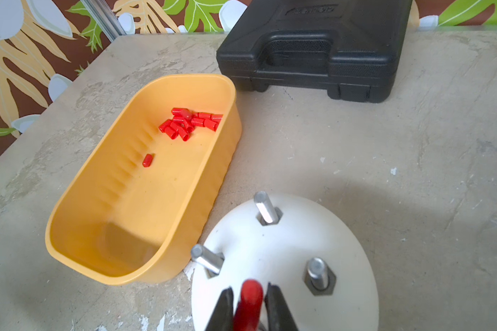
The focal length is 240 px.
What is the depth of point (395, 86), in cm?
30.3
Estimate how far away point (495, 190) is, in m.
0.213
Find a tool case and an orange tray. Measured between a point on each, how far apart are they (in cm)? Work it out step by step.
Tool case: at (317, 34), depth ≈ 29.5 cm
Orange tray: at (129, 215), depth ≈ 31.2 cm
Difference in the image plane ≈ 31.9 cm
Depth difference = 31.2 − 29.5 = 1.7 cm
Total distance = √(difference in the image plane² + depth difference²) = √(31.9² + 1.7²) = 31.9 cm
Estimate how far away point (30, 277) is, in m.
0.311
